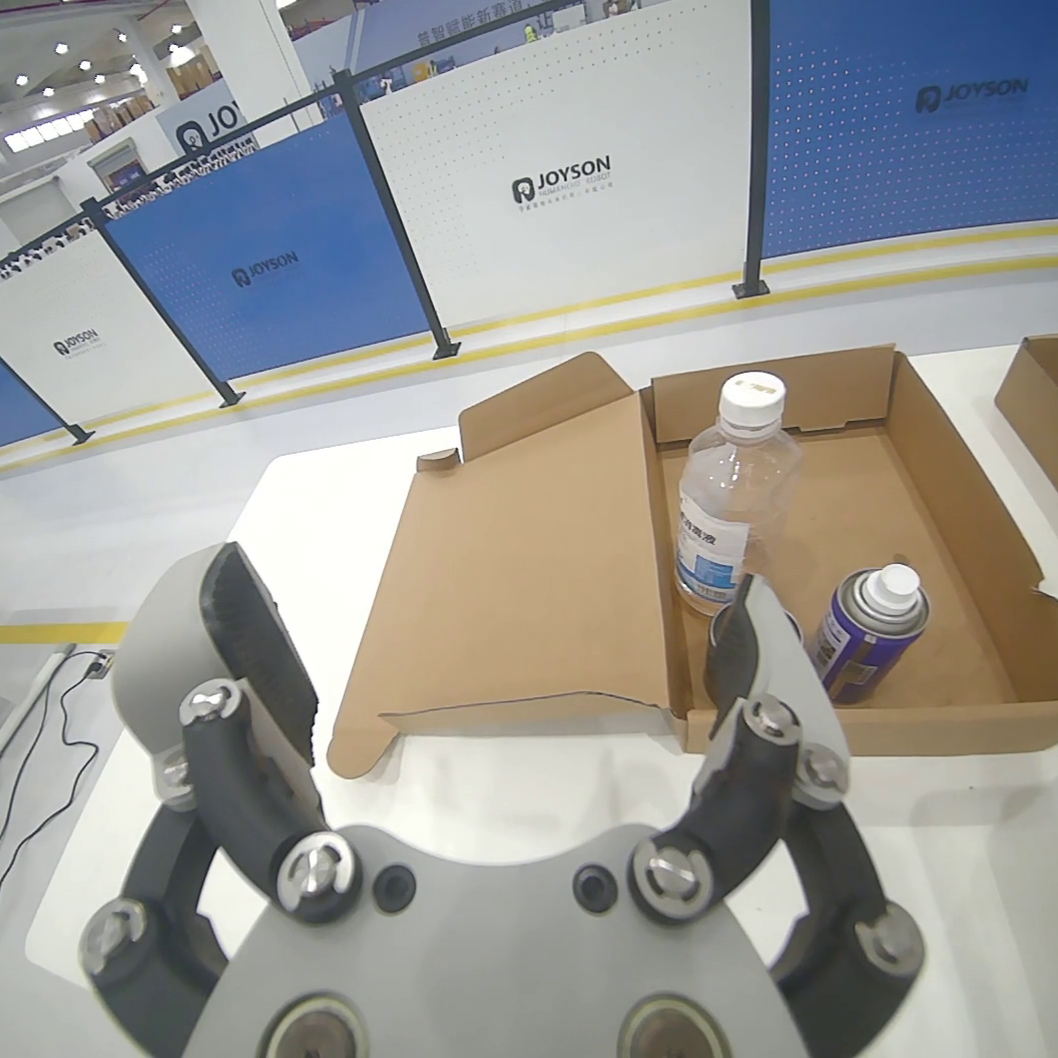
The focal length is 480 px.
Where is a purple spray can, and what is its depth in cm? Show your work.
Location: (867, 629)
Opposite edges: (830, 599), (899, 657)
Size in pixels = sqrt((899 - 830)^2 + (657 - 599)^2) = 90 px
Actual size: about 4.5 cm
Depth = focal length * actual size / size in pixels = 480 * 4.5 / 90 = 24.0 cm
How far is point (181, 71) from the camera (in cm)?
245.0
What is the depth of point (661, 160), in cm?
179.3
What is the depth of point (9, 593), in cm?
220.6
